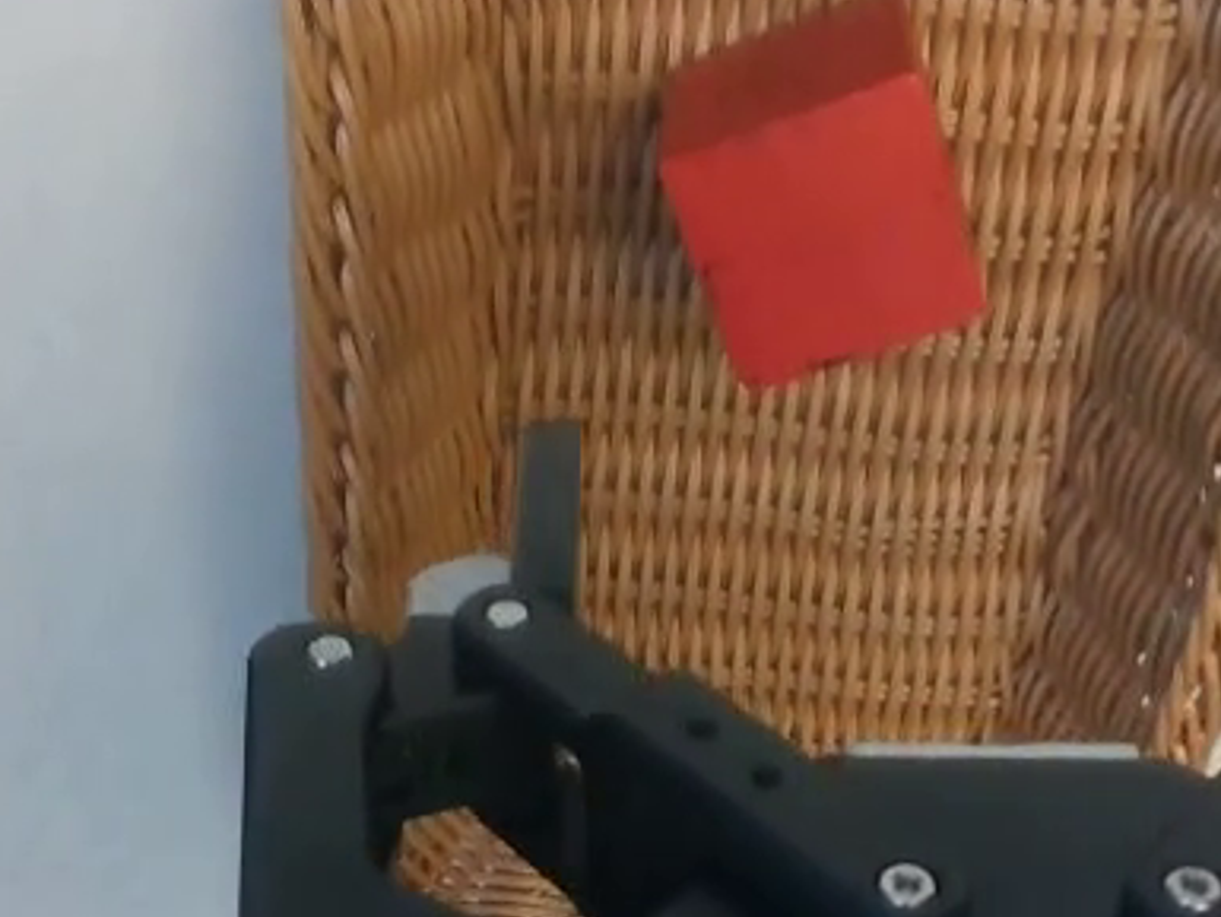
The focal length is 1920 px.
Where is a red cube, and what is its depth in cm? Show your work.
Position in the image: (822, 182)
Edge pixels: (767, 33), (861, 360)
Size in the image = √((861 − 767)² + (360 − 33)²) = 340 px
Real size ≈ 6.6 cm
Depth = focal length × real size / size in the image = 1920 × 6.6 / 340 = 37.3 cm
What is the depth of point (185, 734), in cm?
51.6
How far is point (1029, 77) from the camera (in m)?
0.39
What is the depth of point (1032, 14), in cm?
37.8
